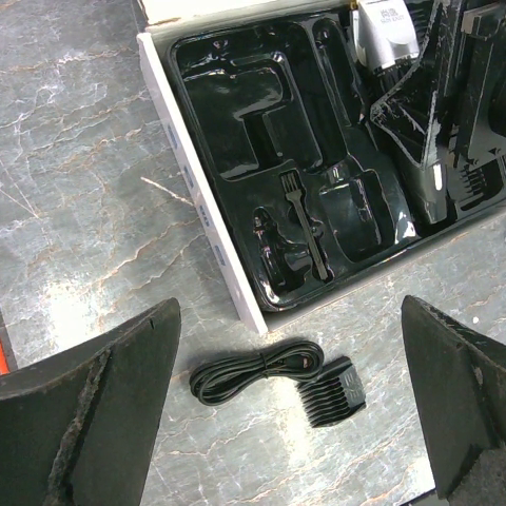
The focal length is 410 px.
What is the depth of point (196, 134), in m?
0.266
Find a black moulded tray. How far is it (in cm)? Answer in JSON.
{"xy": [271, 94], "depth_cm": 32.8}
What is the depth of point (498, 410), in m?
0.079
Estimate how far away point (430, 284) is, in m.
0.401
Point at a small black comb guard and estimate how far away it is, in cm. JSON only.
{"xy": [332, 397], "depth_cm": 35.3}
